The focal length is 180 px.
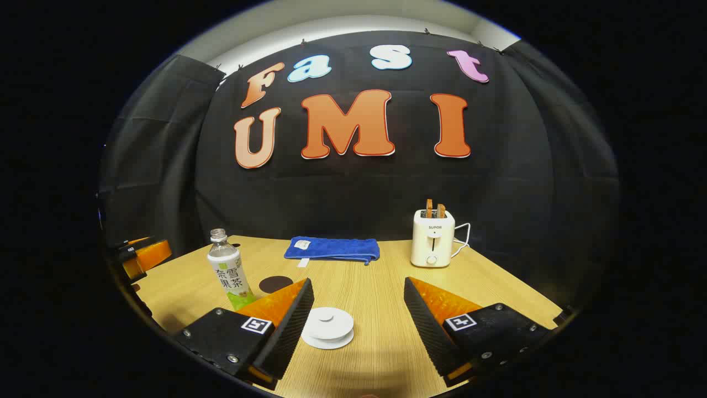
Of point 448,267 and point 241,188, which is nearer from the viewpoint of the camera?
point 448,267

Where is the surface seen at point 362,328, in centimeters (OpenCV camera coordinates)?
(1.3, 25.2, 24.4)

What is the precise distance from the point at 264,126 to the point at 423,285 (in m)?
0.87

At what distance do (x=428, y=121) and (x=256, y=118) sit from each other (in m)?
0.78

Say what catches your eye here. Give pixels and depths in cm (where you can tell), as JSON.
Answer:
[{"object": "dark round coaster", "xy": [275, 284], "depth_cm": 39.0}, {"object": "white toaster", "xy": [433, 237], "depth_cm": 45.0}, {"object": "folded blue towel", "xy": [331, 249], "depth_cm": 61.1}, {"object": "clear water bottle", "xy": [229, 271]}, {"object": "white teacup", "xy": [328, 327], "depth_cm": 18.8}, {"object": "wooden table", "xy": [375, 287], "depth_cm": 39.1}]

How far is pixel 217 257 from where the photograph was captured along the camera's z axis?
0.19 metres

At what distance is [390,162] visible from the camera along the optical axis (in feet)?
2.19

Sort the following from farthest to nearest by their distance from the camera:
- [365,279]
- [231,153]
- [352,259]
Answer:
[231,153], [352,259], [365,279]

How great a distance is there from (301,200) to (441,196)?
0.58 meters

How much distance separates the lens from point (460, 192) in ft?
2.13

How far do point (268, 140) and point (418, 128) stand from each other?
645mm

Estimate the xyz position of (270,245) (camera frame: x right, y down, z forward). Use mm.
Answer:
(-364, 207, 688)

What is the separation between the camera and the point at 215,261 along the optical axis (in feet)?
0.62

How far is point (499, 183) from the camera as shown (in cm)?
57.4

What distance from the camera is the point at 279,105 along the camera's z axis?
2.162ft

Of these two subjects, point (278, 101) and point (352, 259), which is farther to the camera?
point (278, 101)

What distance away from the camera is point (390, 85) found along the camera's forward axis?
23.60 inches

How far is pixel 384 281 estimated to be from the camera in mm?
419
